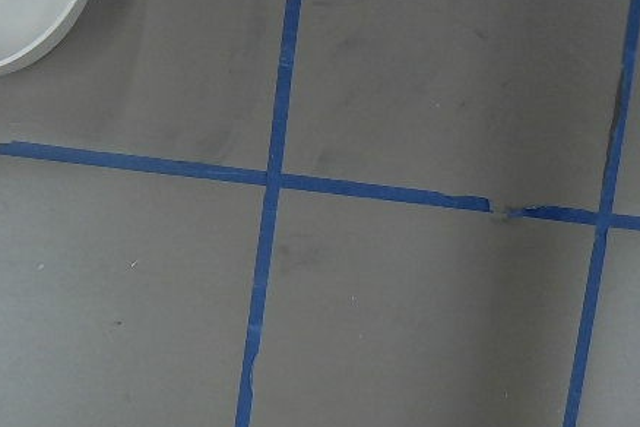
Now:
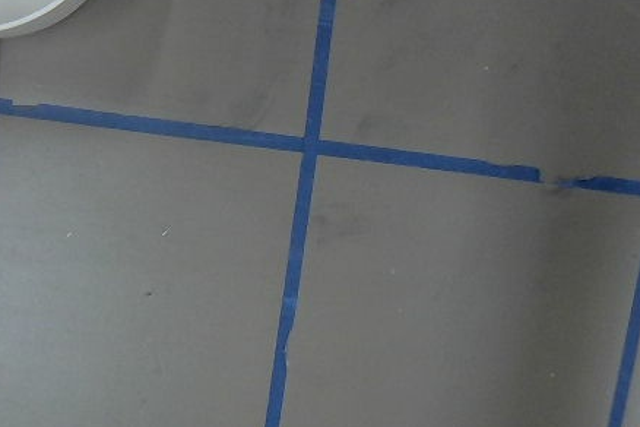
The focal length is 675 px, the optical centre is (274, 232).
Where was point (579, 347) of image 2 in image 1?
[531, 368]
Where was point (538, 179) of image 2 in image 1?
[488, 208]
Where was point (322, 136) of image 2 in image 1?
[284, 170]
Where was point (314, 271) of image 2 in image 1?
[278, 298]
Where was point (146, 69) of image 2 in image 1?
[116, 108]
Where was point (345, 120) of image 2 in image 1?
[306, 155]
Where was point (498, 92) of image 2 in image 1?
[449, 128]
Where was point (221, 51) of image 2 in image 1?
[187, 91]
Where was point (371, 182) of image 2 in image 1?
[331, 213]
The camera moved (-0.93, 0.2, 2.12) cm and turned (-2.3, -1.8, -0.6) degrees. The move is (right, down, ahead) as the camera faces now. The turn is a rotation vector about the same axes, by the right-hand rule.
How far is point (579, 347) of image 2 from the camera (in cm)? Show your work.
Match in image 1: (531, 368)
Lens distortion: small
Corrected for the turn = (531, 368) rotated by (2.3, 1.8, 0.6) degrees = (552, 344)
Disparity in x = 552 − 579 = -27 px
Pixels from centre = 552 − 274 = 278 px
Depth = (focal length × move right − pixels from centre × move ahead) ÷ disparity = (675 × (-0.93) − 278 × 2.12) ÷ (-27) = (-627.75 − 589.36) ÷ (-27) = -1217.11 ÷ (-27) = 45.1 cm
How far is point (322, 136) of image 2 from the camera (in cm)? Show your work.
Match in image 1: (284, 170)
Lens distortion: small
Corrected for the turn = (284, 170) rotated by (2.3, 1.8, 0.6) degrees = (306, 143)
Disparity in x = 306 − 322 = -16 px
Pixels from centre = 306 − 274 = 32 px
Depth = (focal length × move right − pixels from centre × move ahead) ÷ disparity = (675 × (-0.93) − 32 × 2.12) ÷ (-16) = (-627.75 − 67.84) ÷ (-16) = -695.59 ÷ (-16) = 43.5 cm
